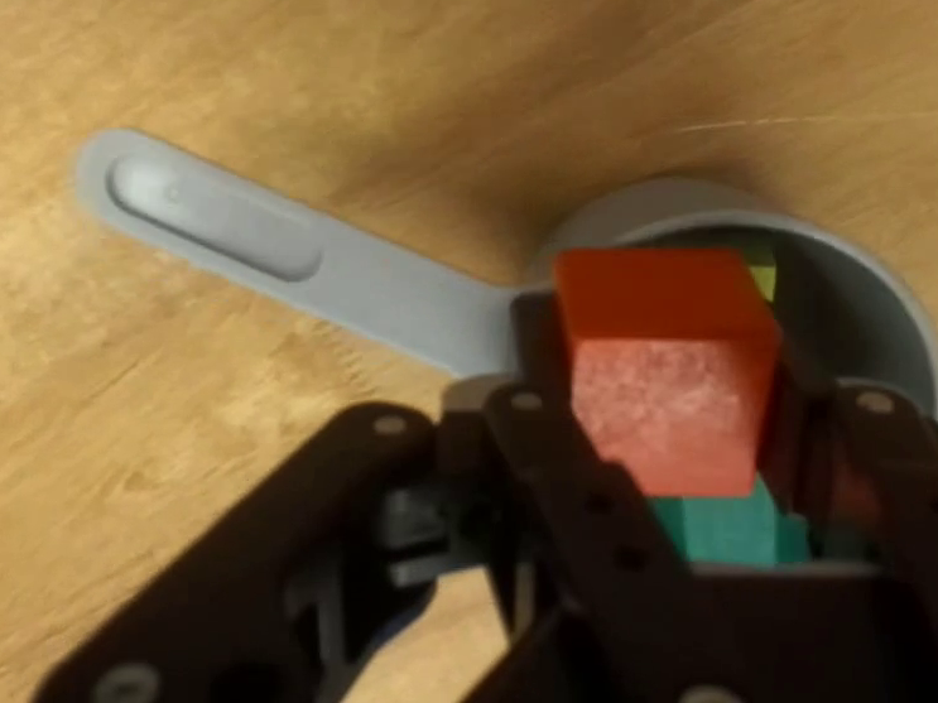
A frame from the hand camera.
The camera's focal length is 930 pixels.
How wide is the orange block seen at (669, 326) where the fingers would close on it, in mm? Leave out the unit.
31

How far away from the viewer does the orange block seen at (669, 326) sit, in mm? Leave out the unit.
144

